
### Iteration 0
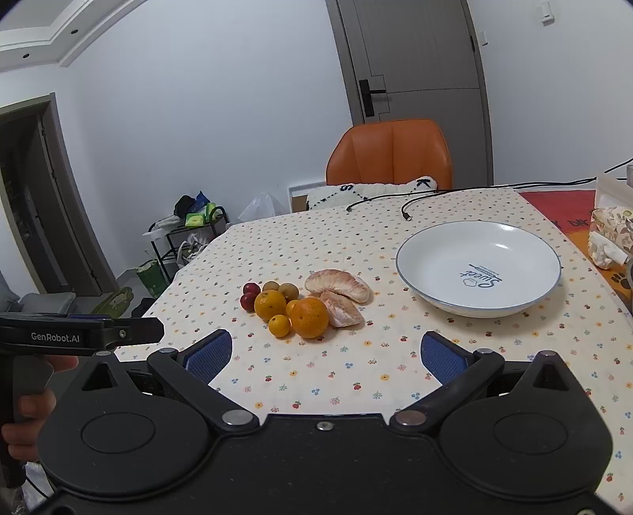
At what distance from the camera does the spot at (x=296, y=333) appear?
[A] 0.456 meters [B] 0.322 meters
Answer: [B] 0.322 meters
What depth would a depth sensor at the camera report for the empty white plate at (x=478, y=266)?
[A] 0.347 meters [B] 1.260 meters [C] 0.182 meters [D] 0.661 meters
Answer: [A] 0.347 meters
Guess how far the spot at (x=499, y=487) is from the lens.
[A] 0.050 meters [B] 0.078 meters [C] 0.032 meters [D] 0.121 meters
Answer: [C] 0.032 meters
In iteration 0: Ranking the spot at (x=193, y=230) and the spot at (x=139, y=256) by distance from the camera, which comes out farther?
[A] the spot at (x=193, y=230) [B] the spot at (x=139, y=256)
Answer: [B] the spot at (x=139, y=256)
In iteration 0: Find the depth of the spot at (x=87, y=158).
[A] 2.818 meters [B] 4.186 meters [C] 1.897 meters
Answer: [C] 1.897 meters

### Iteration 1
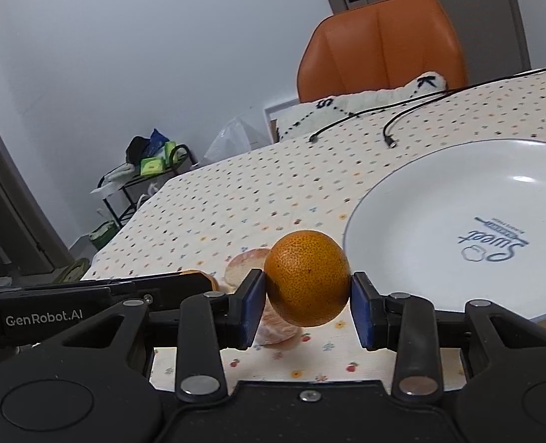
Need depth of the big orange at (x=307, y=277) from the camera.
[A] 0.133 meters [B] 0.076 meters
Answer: [A] 0.133 meters
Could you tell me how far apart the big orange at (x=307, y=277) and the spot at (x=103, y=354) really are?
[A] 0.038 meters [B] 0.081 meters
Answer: [B] 0.081 meters

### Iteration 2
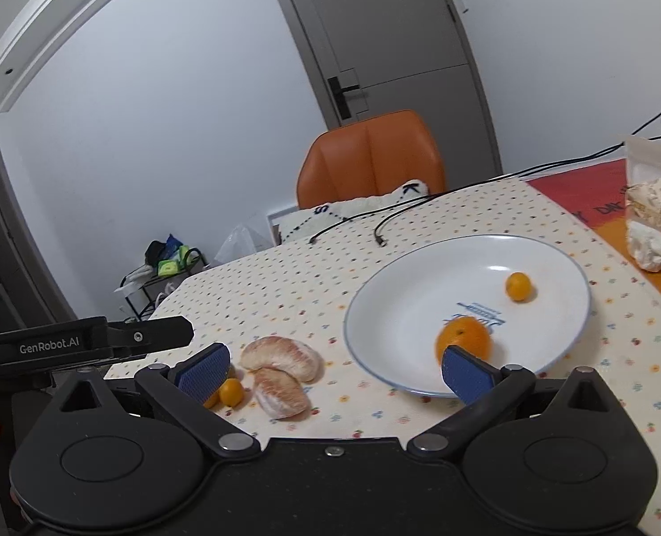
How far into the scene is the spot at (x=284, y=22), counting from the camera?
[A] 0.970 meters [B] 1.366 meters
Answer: [B] 1.366 meters
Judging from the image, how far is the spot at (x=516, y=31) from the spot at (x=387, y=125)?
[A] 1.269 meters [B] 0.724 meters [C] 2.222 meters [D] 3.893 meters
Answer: [B] 0.724 meters

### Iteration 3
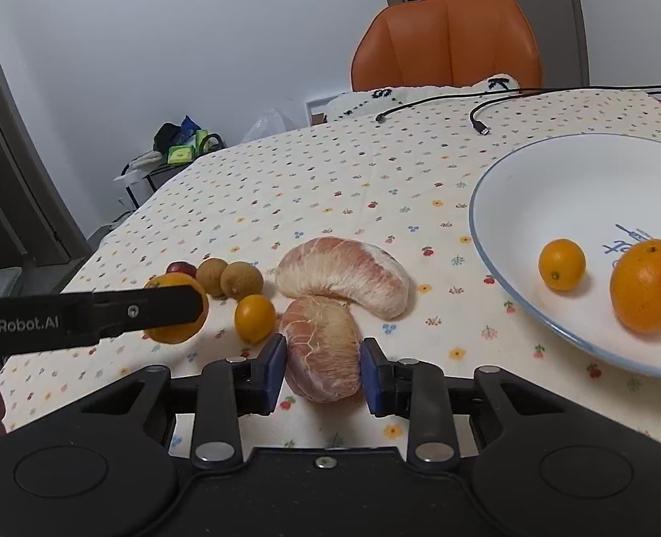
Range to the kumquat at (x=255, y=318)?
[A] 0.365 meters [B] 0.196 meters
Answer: [B] 0.196 meters
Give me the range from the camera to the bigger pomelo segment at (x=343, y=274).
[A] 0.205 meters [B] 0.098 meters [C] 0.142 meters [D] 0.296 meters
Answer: [A] 0.205 meters
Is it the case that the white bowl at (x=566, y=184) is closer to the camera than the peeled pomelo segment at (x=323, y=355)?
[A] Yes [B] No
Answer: [B] No
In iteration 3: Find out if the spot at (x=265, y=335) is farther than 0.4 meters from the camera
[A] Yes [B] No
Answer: [B] No

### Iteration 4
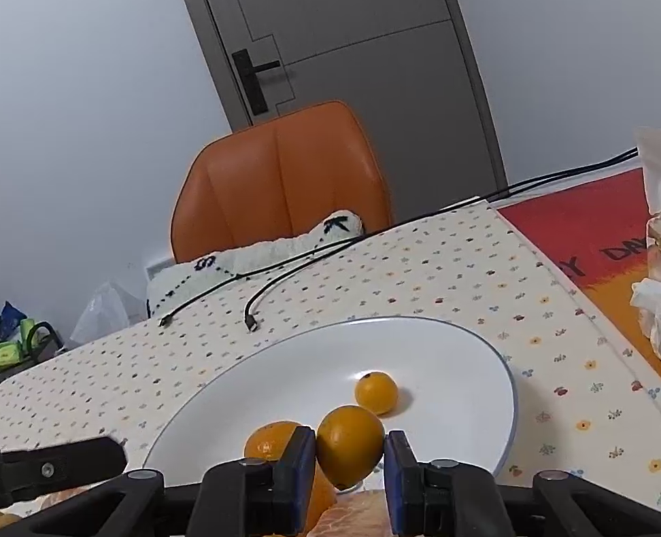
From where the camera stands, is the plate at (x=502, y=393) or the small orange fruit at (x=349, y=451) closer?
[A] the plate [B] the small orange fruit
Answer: [B] the small orange fruit

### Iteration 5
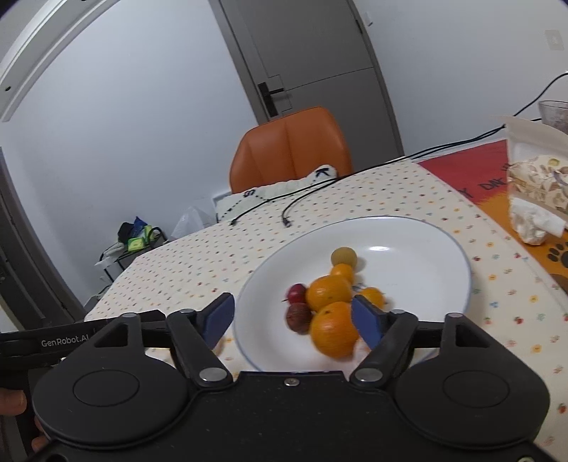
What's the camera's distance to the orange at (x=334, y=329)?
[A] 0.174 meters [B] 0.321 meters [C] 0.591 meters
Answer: [A] 0.174 meters
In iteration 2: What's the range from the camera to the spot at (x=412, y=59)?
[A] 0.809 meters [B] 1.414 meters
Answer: [B] 1.414 meters
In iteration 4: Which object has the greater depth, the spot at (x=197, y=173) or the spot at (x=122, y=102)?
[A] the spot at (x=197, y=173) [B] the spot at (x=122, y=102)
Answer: [B] the spot at (x=122, y=102)
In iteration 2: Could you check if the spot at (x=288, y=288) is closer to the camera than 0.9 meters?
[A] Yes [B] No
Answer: [A] Yes
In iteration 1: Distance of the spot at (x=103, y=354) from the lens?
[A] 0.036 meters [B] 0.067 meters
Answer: [B] 0.067 meters
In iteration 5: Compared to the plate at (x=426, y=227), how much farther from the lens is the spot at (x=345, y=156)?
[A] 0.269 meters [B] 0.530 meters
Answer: [B] 0.530 meters
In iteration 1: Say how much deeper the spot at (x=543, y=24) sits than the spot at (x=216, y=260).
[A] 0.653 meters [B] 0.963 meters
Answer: [A] 0.653 meters
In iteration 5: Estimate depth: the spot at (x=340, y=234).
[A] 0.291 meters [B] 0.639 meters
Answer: [A] 0.291 meters
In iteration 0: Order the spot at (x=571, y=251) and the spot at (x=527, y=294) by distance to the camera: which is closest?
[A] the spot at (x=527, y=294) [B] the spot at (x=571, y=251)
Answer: [A] the spot at (x=527, y=294)
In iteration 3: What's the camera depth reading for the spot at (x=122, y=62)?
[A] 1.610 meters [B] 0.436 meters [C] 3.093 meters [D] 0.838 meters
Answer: [A] 1.610 meters
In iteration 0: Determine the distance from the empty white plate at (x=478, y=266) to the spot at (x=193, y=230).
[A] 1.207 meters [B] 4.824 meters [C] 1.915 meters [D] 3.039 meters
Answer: [C] 1.915 meters
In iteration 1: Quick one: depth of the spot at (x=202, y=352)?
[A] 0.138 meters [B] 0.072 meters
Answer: [B] 0.072 meters
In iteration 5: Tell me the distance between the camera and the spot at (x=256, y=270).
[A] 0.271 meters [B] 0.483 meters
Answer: [A] 0.271 meters
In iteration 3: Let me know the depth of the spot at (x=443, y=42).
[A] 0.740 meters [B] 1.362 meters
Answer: [A] 0.740 meters
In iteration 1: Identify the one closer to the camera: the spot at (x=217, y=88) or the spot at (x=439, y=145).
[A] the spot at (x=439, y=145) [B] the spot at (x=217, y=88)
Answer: [A] the spot at (x=439, y=145)
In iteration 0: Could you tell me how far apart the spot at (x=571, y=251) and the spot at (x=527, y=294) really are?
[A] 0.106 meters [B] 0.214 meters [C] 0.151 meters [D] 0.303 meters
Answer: [C] 0.151 meters
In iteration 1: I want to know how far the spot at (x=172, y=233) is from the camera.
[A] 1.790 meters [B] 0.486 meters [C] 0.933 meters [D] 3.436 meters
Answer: [B] 0.486 meters
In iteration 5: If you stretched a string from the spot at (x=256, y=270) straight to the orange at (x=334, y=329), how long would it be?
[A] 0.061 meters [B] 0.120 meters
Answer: [B] 0.120 meters
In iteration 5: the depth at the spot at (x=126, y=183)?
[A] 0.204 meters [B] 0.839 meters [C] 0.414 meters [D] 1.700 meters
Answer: [D] 1.700 meters
